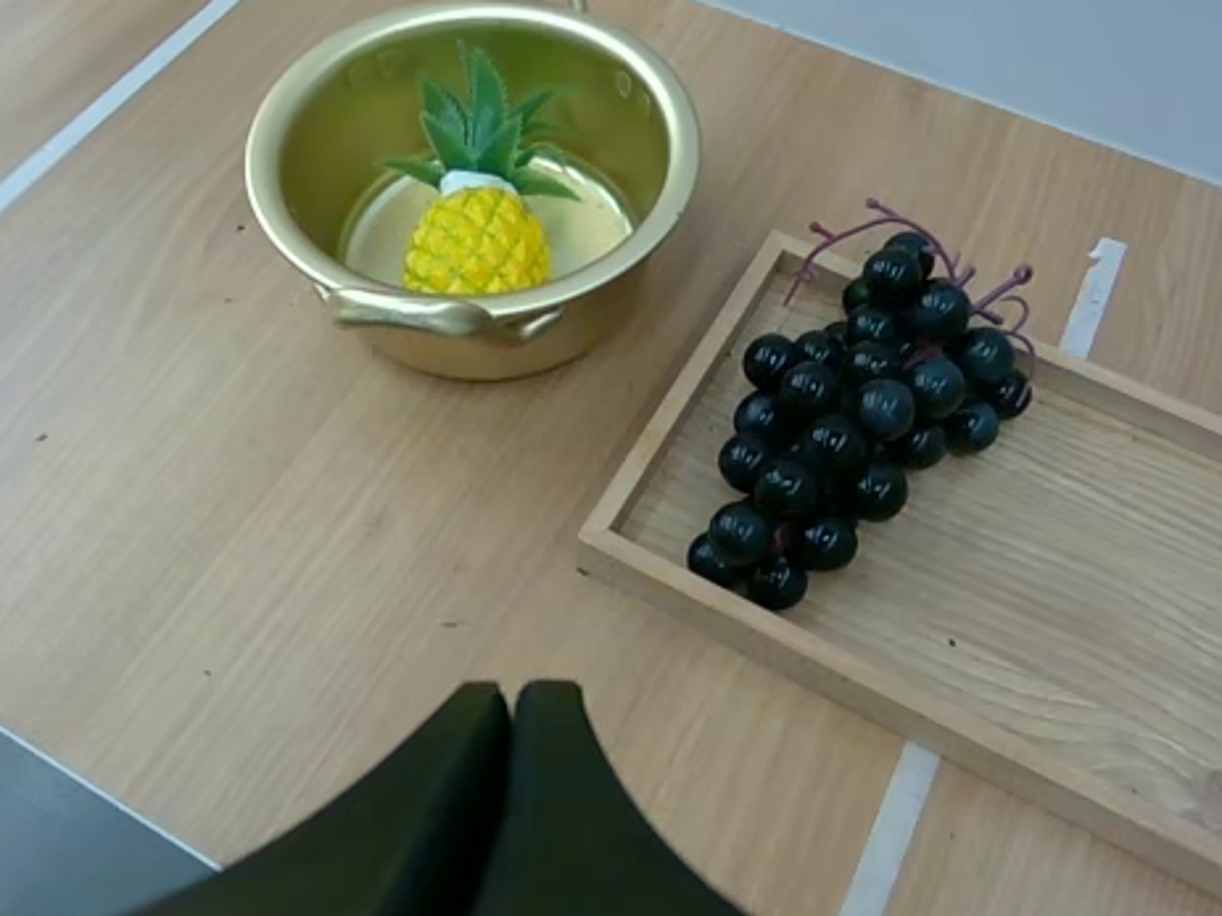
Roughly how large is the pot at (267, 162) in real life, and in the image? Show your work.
Actual size ≈ 16.0 cm
Opposite edges: (367, 22), (608, 330)
Apparent size = sqrt((608 - 367)^2 + (330 - 22)^2) = 391 px
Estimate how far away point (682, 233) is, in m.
0.453
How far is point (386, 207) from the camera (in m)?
0.445
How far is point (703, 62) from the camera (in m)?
0.510
